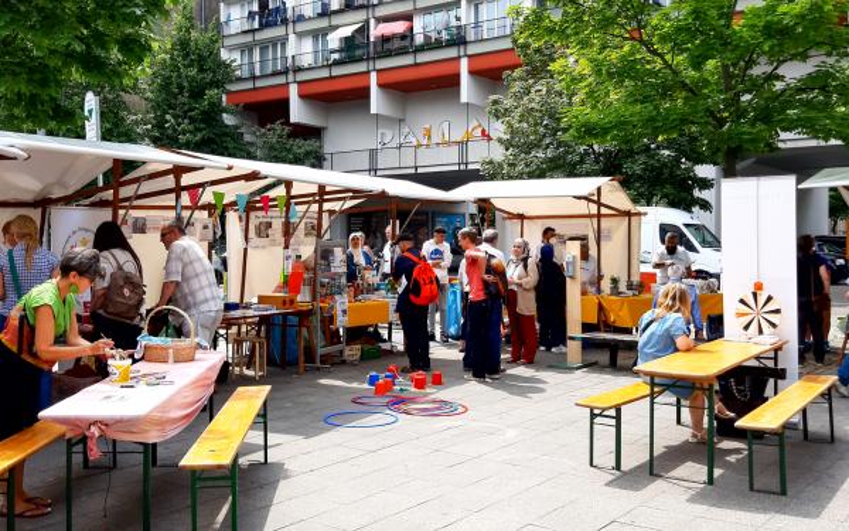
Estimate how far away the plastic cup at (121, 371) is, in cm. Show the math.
Edge pixels: (120, 359), (120, 384)
Real size: about 15.6 cm
Size in the image = 384 - 359 = 25 px
Focal length: about 840 px
Depth = focal length * real size / size in the image = 840 * 15.6 / 25 = 524.2 cm
